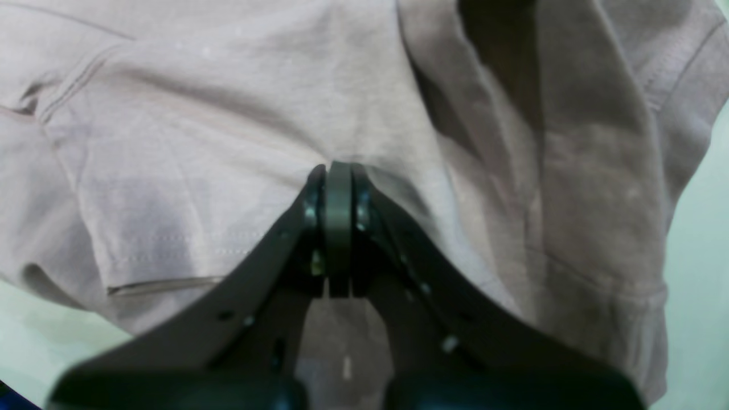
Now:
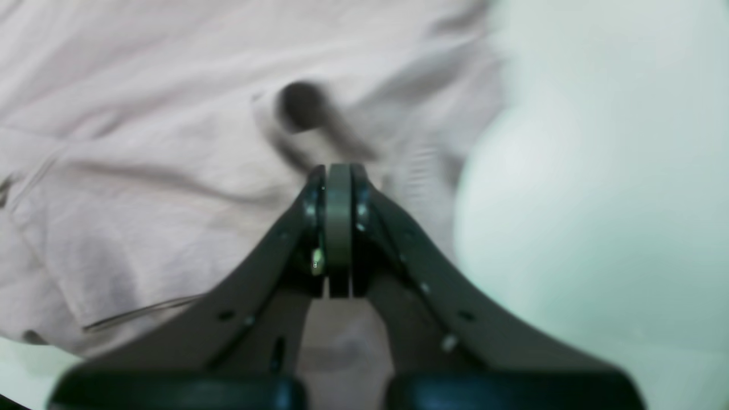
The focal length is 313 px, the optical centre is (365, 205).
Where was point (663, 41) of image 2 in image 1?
out of view
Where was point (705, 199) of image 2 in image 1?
out of view
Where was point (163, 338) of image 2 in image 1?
on the gripper
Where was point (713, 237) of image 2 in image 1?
out of view
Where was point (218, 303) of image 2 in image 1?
on the gripper
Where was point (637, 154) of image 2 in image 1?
out of view
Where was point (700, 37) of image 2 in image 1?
out of view
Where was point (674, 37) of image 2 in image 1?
out of view
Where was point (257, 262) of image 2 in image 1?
on the gripper
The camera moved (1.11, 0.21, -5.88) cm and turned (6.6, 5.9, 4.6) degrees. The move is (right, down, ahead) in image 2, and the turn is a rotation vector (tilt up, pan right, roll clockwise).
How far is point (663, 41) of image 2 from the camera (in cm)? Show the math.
Match in image 1: out of view, so can't triangulate
Depth: about 17.2 cm
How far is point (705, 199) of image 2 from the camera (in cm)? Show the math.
Match in image 1: out of view, so can't triangulate
Depth: about 17.7 cm
